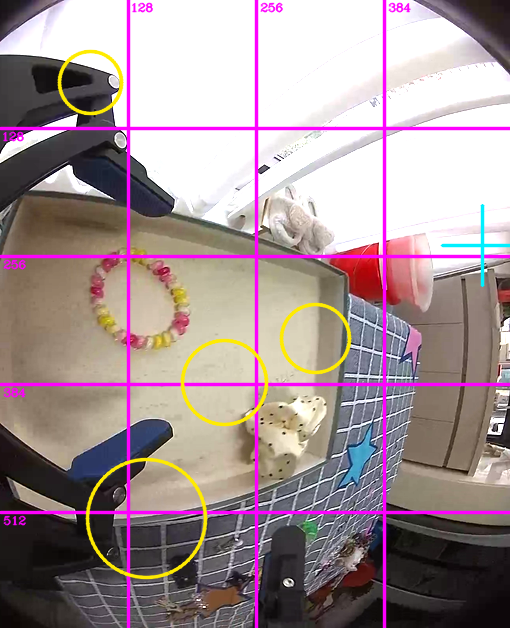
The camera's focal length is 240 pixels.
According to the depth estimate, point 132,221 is 14.0 centimeters from the camera.
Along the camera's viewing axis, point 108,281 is 14.3 centimeters out.
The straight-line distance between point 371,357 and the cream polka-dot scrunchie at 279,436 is 24.1 centimeters.
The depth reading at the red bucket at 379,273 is 90.8 centimeters.
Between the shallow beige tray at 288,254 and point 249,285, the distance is 4.3 centimeters.
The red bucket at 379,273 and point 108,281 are 103.8 centimeters apart.
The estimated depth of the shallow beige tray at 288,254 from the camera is 19.8 centimeters.
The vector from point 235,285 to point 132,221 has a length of 9.7 centimeters.
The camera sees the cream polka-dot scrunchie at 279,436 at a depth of 16.6 centimeters.
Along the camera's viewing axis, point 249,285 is 20.6 centimeters out.
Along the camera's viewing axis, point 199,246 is 18.2 centimeters out.
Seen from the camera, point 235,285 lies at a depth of 19.9 centimeters.
